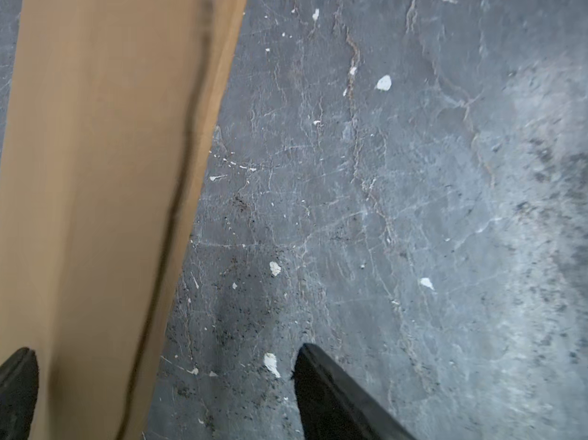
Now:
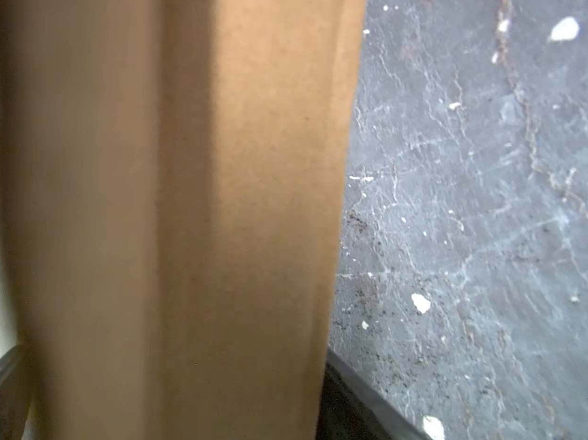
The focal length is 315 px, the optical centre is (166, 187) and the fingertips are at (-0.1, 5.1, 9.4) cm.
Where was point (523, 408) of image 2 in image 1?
[325, 341]
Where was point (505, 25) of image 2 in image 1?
[354, 70]
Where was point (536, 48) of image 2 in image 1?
[368, 91]
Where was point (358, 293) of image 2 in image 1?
[233, 260]
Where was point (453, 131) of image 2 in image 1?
[313, 141]
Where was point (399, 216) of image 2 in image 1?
[269, 201]
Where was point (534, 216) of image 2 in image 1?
[350, 208]
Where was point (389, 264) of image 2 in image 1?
[258, 238]
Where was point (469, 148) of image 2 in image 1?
[321, 155]
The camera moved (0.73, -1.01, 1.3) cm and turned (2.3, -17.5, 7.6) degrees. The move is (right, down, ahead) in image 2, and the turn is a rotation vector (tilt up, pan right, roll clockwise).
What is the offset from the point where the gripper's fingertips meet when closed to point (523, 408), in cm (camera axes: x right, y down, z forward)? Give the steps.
Match in image 1: (325, 341)
Lens distortion: small
With the camera's turn undone = (325, 341) rotated by (-2.3, 17.5, -7.6) degrees = (508, 364)
Shift in y = 364 - 408 = -44 px
Pixels from centre = 364 - 187 = 177 px
Depth = (focal length * move down - pixels from centre * move ahead) / shift = (315 * (-1.01) - 177 * 1.3) / (-44) = (-318.15 - 230.1) / (-44) = -548.25 / (-44) = 12.5 cm
Right of the camera ≈ 14.2 cm
Down from the camera ≈ 8.2 cm
From the fingertips = (right, down, depth) - fingertips = (14.2, 8.2, 12.5) - (-0.1, 5.1, 9.4) = (14.3, 3.1, 3.1) cm
Between the fingers? no
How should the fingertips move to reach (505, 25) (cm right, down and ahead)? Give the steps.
Match in image 1: (354, 70)
Lens distortion: small
With the camera's turn undone = (354, 70) rotated by (-2.3, 17.5, -7.6) degrees = (490, 17)
Shift in x = 490 - 505 = -15 px
Pixels from centre = 490 - 166 = 324 px
Depth = (focal length * move right - pixels from centre * move ahead) / shift = (315 * 0.73 - 324 * 1.3) / (-15) = (229.95 - 421.2) / (-15) = -191.25 / (-15) = 12.8 cm
Right of the camera ≈ 13.8 cm
Down from the camera ≈ -6.1 cm
From the fingertips = (right, down, depth) - fingertips = (13.8, -6.1, 12.8) - (-0.1, 5.1, 9.4) = (13.9, -11.2, 3.4) cm
Between the fingers? no
